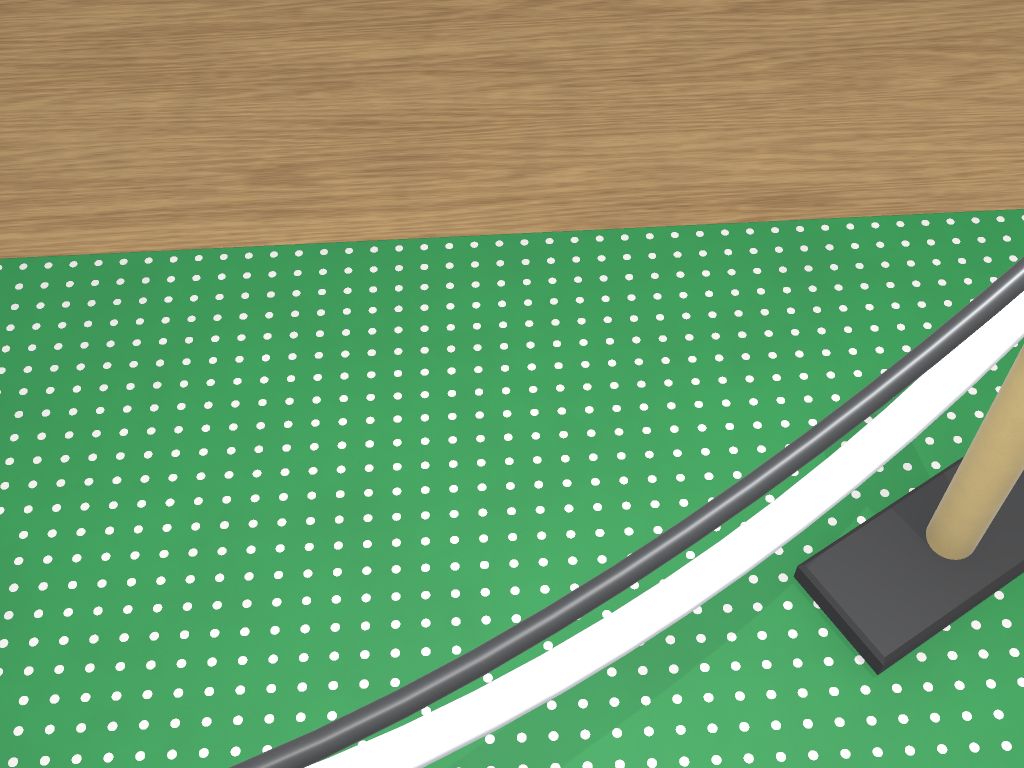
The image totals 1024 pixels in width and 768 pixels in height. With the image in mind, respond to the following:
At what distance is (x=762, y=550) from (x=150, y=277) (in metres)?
0.392

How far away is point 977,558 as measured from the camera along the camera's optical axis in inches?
21.74

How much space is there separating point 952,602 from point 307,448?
29.4cm

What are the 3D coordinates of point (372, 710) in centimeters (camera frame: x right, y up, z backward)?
(-3.4, -8.1, -32.1)

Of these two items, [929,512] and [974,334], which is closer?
[974,334]

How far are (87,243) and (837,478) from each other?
4.497 ft

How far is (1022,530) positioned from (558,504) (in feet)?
0.659

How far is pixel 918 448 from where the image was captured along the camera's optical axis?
59.9cm

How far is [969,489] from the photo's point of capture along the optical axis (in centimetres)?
50.8

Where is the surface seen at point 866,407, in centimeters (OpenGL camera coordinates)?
(9.9, -0.7, -36.1)

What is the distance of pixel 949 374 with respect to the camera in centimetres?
38.7

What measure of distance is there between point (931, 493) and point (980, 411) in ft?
0.210

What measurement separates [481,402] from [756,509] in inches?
5.43

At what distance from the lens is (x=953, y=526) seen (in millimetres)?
532

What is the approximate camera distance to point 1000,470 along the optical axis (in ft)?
1.602

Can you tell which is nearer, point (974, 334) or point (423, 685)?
point (423, 685)

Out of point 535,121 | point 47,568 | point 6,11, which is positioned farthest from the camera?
point 6,11

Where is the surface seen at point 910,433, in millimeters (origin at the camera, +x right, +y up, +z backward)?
(120, -15, -392)

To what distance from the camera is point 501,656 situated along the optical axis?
1.105 feet

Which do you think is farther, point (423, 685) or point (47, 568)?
point (47, 568)

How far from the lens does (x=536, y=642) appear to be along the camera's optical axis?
342mm

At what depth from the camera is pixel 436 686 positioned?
1.078ft

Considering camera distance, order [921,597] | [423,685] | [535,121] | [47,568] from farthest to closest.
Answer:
[535,121] → [47,568] → [921,597] → [423,685]
